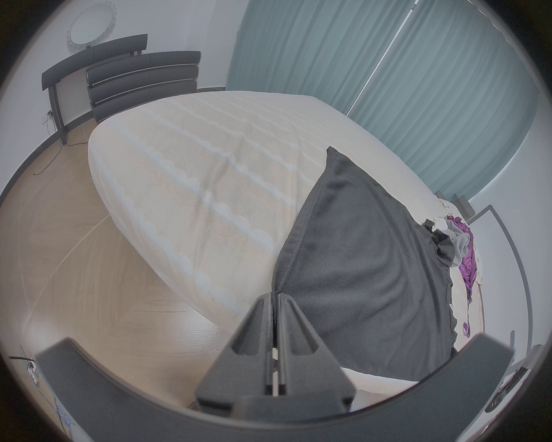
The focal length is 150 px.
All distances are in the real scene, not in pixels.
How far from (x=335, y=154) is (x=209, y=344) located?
26.88 inches

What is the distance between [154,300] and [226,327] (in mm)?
458

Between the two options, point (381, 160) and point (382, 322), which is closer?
point (382, 322)

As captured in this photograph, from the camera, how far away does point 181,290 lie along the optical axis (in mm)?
151

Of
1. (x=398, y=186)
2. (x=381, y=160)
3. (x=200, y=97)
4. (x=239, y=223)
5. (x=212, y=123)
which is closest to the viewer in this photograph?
(x=239, y=223)

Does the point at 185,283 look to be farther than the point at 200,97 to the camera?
No

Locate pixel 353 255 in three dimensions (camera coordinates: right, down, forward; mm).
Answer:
(106, 47, 185)

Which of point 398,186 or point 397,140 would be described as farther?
point 397,140

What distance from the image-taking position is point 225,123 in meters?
0.284

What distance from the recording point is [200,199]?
168mm

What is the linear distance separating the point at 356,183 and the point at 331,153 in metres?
0.103

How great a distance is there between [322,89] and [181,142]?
1662 mm

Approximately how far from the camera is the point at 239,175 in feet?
0.687

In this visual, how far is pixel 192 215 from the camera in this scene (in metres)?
0.155

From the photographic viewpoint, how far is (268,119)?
0.368 m

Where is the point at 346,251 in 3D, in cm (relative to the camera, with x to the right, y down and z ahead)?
(9.3, 4.1, 18.4)

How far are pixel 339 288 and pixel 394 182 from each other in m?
0.553

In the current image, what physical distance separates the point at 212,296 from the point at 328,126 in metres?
0.691

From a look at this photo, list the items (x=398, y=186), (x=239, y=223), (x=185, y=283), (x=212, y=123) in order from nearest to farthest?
(x=185, y=283), (x=239, y=223), (x=212, y=123), (x=398, y=186)

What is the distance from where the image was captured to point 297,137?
354 millimetres

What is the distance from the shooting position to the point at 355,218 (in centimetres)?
22.9

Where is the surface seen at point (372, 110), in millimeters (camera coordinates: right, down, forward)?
(931, -1062, 1067)

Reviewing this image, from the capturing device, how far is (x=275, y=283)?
13.5 cm
